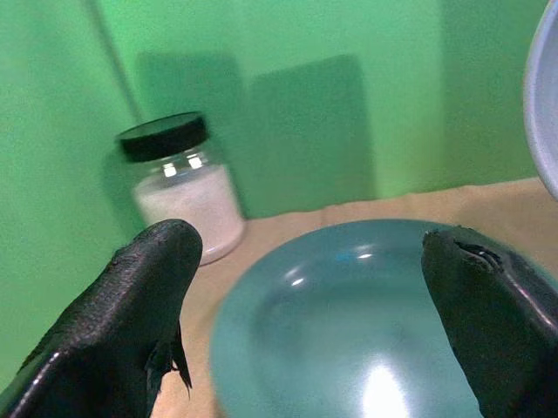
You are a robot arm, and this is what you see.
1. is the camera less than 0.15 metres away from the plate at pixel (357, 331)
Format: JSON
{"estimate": false}
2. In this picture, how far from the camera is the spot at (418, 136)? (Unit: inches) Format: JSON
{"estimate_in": 15.7}
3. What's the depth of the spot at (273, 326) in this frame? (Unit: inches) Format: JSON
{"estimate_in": 10.3}
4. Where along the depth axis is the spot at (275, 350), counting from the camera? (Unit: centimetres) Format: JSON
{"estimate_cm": 24.5}
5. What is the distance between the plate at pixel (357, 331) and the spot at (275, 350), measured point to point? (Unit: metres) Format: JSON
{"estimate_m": 0.059}
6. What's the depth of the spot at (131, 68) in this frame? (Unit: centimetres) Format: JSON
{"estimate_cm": 40.1}
